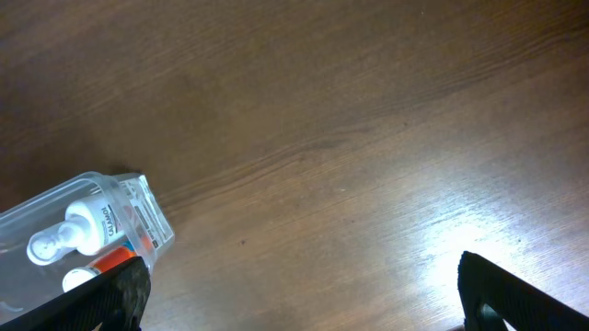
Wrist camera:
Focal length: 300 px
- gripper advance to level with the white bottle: 7.1 inches
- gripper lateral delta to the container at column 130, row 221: left 7.0 inches
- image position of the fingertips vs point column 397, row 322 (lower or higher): higher
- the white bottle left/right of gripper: left
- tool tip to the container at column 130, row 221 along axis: 7.7 inches
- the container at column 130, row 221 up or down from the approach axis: down
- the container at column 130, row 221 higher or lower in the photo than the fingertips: higher
